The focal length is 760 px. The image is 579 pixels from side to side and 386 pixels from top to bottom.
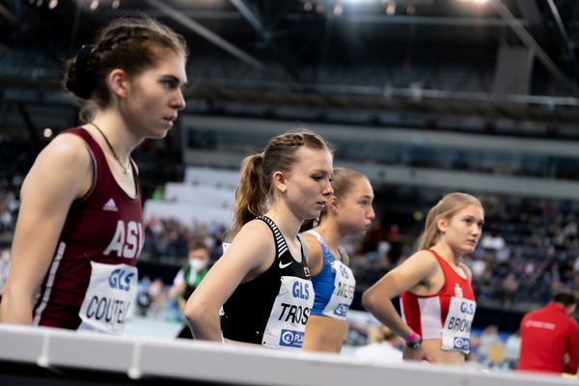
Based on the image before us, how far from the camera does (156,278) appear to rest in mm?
18031

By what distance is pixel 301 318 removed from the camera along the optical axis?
288 cm

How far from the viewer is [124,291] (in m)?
2.04

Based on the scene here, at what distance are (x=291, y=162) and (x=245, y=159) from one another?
280 millimetres

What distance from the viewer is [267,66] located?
1051 inches

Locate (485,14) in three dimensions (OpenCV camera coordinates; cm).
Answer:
(536, -486, 2073)

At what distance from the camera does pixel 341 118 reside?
2572cm

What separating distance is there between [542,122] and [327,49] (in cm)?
747

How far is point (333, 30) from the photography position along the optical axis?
78.3 ft

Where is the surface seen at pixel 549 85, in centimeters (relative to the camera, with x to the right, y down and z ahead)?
(793, -328, 2316)

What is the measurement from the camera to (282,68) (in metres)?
26.5

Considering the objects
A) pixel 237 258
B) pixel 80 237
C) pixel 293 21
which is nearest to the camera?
pixel 80 237

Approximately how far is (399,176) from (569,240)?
586 cm

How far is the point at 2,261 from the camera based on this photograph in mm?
14727

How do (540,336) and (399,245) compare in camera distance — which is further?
(399,245)

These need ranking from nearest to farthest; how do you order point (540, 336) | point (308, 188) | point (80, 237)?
point (80, 237)
point (308, 188)
point (540, 336)

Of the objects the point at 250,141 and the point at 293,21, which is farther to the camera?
the point at 250,141

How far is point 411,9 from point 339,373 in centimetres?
2126

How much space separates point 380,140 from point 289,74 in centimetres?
374

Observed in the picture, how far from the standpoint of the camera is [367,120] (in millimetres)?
25281

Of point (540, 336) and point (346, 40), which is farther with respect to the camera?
point (346, 40)

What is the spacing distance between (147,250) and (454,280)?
15.5 m

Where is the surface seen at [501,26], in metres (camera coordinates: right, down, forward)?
(5.94, -4.67, 21.30)
